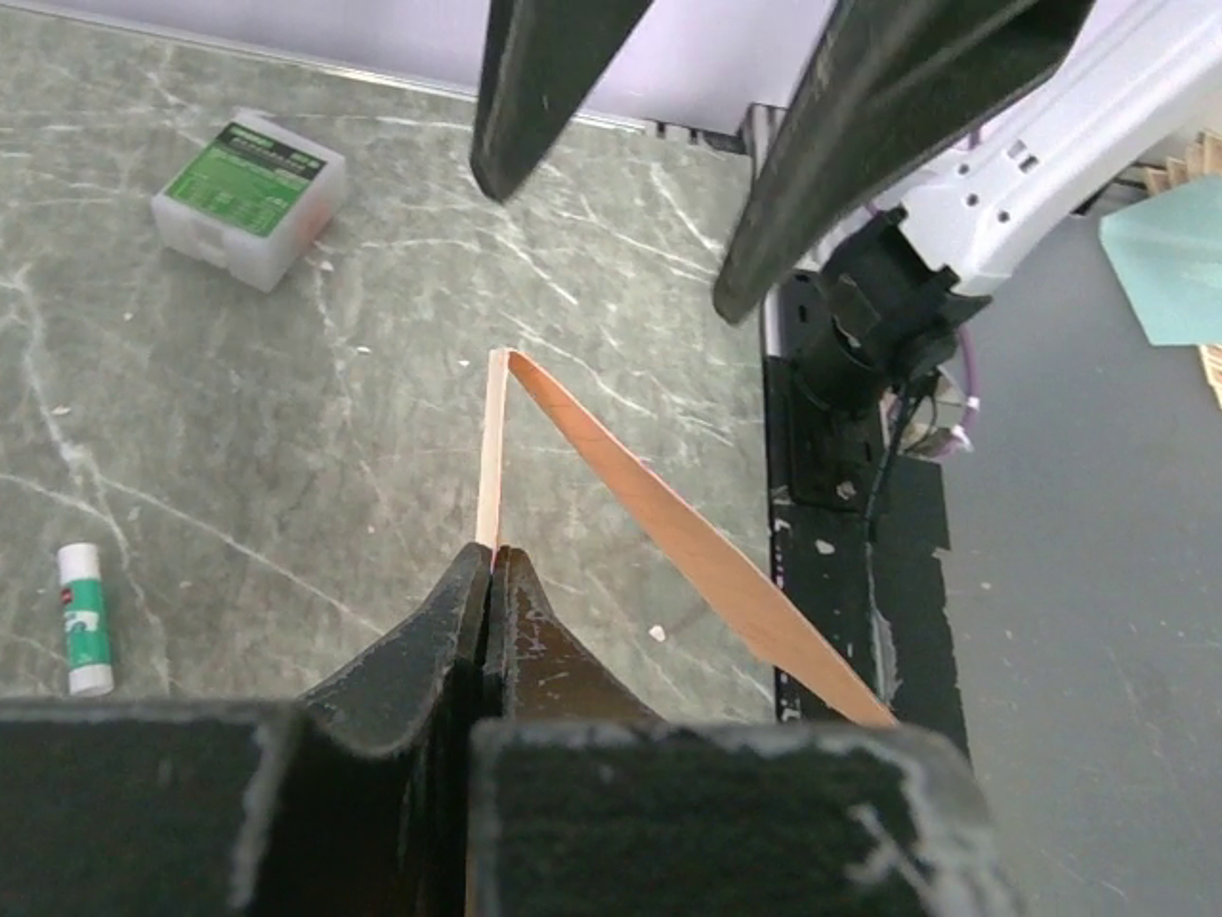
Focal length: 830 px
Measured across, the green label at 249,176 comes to 7.3 centimetres.
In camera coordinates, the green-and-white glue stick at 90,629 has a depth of 42.8 centimetres.
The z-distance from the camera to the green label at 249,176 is 55.0 centimetres.
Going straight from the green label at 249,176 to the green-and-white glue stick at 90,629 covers 30.7 centimetres.
